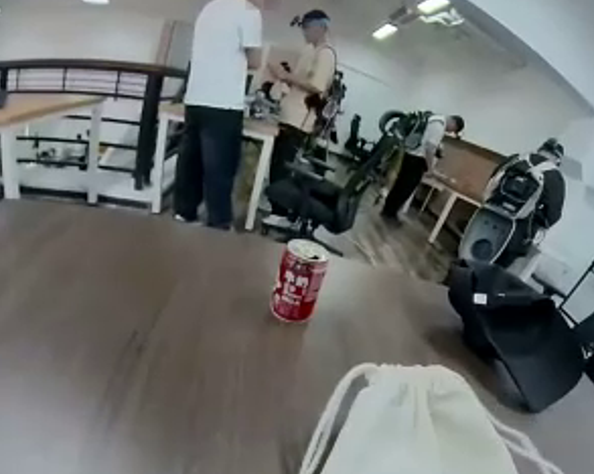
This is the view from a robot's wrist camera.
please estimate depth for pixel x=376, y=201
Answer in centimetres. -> 445.5cm
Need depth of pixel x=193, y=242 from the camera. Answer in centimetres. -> 48.2cm
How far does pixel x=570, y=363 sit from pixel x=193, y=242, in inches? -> 24.1in
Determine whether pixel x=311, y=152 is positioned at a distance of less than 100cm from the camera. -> nope
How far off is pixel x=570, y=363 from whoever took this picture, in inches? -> 12.2in
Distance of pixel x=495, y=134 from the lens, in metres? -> 3.678m
